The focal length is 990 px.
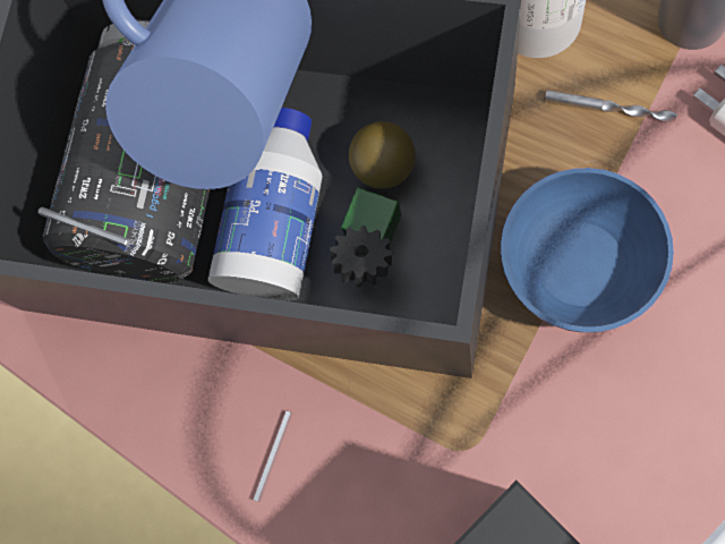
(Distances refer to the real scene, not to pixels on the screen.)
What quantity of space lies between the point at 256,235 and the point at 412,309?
11.2cm

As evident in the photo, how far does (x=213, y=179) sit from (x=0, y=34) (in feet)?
0.532

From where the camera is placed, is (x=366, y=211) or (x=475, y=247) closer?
(x=475, y=247)

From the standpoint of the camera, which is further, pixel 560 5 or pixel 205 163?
pixel 560 5

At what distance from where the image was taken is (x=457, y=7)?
1.847ft

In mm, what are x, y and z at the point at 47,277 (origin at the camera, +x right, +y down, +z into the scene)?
(-169, 3, 540)

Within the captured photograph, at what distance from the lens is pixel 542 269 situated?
0.628 meters

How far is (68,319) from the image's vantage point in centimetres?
66.1

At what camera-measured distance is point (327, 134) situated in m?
0.670

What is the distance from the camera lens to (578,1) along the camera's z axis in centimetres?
61.4

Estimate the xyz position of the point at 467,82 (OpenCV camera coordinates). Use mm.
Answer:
(69, -125, 654)

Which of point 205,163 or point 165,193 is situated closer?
point 205,163

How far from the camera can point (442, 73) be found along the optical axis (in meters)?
0.648

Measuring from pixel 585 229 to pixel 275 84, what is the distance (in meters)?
0.227

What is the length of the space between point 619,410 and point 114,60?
1.220ft

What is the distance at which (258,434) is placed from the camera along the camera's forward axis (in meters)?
0.627

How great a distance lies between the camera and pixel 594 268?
624 mm
